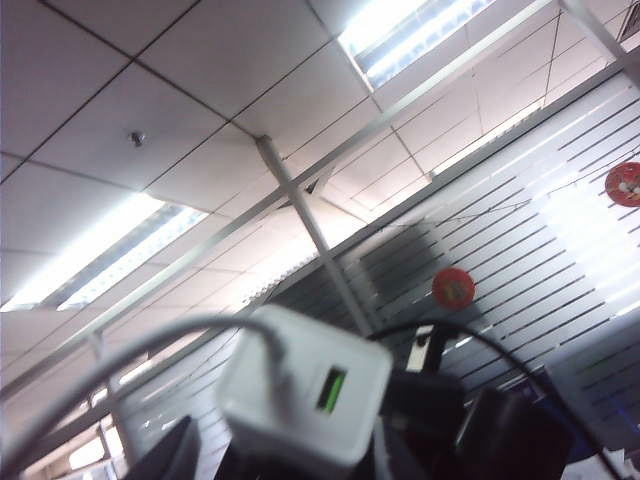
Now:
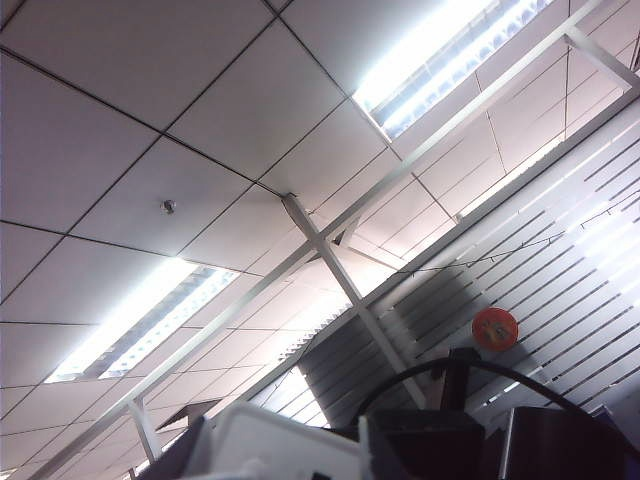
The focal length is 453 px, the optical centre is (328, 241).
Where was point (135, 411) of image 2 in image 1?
[95, 343]
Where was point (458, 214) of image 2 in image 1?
[431, 172]
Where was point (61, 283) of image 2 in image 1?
[20, 210]
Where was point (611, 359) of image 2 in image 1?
[558, 323]
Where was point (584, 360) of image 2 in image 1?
[533, 322]
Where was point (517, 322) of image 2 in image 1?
[475, 283]
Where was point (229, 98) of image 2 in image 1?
[206, 28]
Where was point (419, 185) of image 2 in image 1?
[396, 139]
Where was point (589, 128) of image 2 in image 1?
[569, 98]
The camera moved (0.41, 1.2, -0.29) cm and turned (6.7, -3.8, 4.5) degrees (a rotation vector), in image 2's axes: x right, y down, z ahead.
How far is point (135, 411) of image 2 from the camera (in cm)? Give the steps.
Match in image 1: (95, 343)
Lens distortion: small
Corrected for the turn = (95, 343) rotated by (-6.7, 3.8, -4.5) degrees = (135, 413)
Parallax in y = 413 − 411 = 2 px, too small to triangulate
Depth ≈ 241.0 cm
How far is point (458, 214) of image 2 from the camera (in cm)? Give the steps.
Match in image 1: (431, 172)
Lens distortion: small
Corrected for the turn = (431, 172) rotated by (-6.7, 3.8, -4.5) degrees = (458, 216)
Parallax in y = 216 − 214 = 2 px, too small to triangulate
Depth ≈ 355.3 cm
